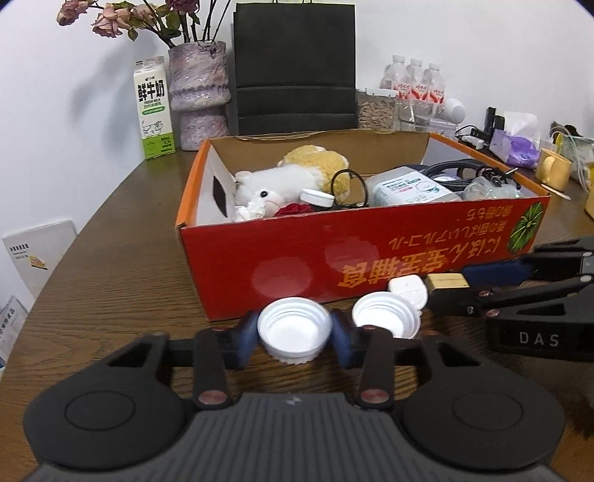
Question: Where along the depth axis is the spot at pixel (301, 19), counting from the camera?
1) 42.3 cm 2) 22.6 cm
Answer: 1) 42.3 cm

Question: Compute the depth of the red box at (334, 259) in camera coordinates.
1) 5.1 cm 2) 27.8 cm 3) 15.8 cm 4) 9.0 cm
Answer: 3) 15.8 cm

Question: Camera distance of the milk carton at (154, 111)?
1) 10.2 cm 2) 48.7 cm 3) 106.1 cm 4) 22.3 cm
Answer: 2) 48.7 cm

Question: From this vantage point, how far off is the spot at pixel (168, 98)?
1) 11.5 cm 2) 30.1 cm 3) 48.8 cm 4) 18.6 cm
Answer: 3) 48.8 cm

